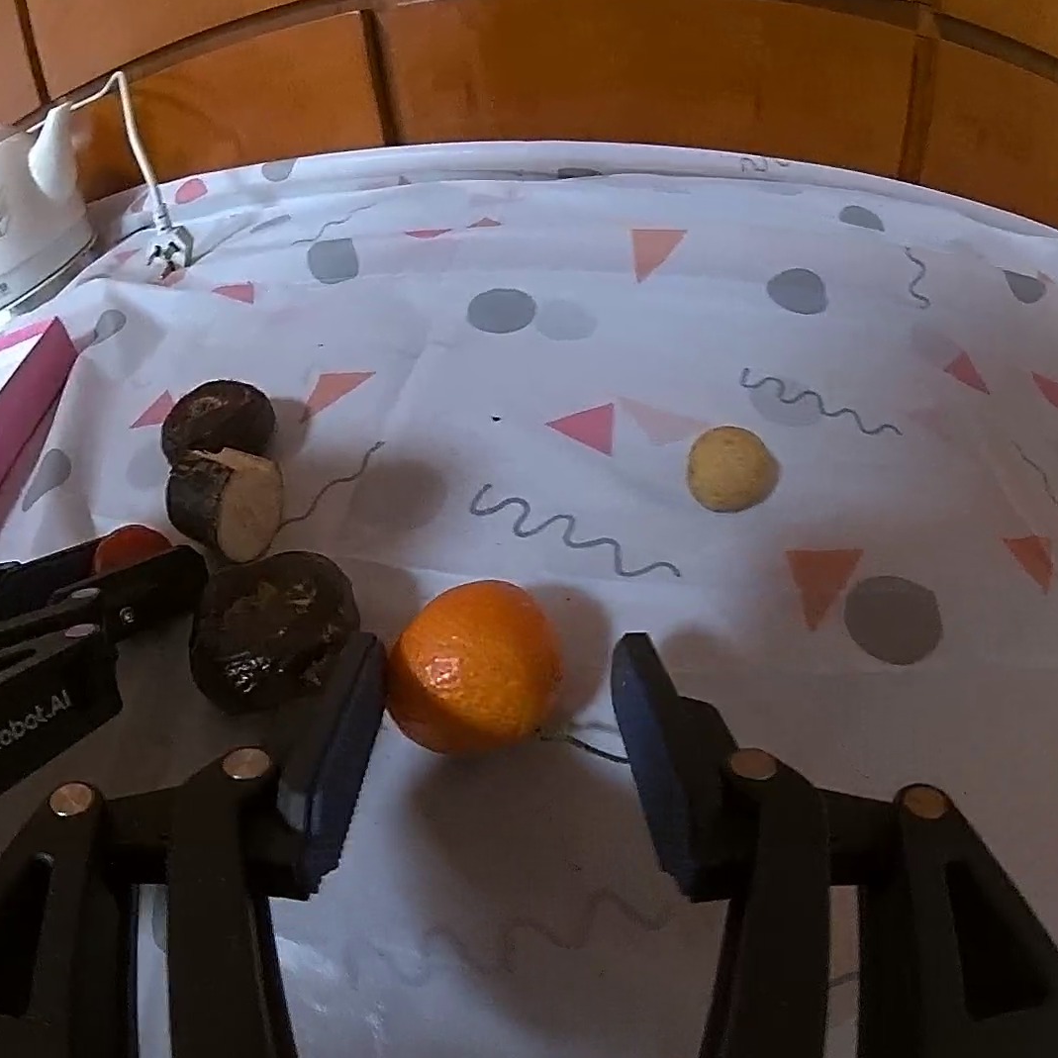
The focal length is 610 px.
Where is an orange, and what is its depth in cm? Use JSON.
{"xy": [477, 665], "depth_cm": 11.0}
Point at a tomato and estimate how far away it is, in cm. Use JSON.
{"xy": [131, 546], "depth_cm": 15.8}
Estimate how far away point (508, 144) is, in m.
0.373
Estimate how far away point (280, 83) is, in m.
0.384
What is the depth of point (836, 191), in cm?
32.4
